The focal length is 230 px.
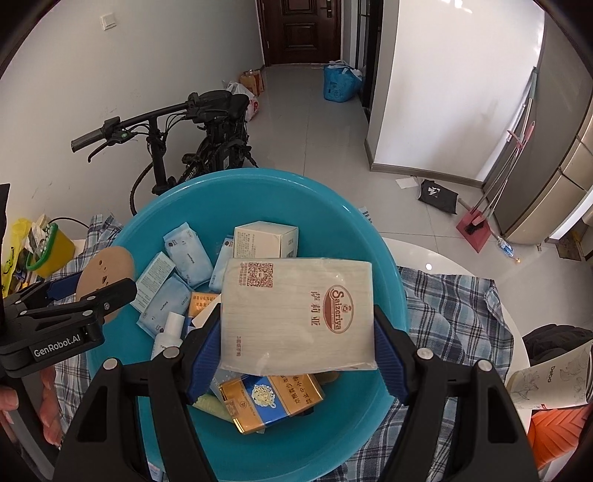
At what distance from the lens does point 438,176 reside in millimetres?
1353

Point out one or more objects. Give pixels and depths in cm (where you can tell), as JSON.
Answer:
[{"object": "paper cup", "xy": [549, 378]}, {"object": "white bottle", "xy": [169, 330], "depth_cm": 23.2}, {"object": "white table", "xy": [445, 260], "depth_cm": 29.7}, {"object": "gold-and-blue box", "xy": [271, 397], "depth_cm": 16.6}, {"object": "wrapped tissue pack", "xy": [297, 315], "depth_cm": 10.3}]

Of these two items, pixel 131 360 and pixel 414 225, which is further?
pixel 414 225

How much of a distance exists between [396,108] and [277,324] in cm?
134.3

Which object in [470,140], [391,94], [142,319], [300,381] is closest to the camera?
[300,381]

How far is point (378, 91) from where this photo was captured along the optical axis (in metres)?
1.089

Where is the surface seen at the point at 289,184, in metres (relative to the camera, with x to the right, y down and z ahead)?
(-0.007, -0.071, 0.248)

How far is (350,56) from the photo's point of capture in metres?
2.047

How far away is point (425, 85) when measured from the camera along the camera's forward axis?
827 mm

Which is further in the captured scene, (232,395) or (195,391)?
(232,395)

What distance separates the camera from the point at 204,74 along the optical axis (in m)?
1.329

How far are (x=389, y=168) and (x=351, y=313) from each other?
1.534 metres

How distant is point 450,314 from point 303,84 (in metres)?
2.912

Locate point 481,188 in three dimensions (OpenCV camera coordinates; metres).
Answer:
(1.484, -0.471, 1.318)

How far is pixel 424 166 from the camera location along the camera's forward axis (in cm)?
133.1

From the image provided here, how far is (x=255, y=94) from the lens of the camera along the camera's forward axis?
2088 millimetres

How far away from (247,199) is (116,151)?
973 millimetres

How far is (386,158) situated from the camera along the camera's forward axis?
1345mm
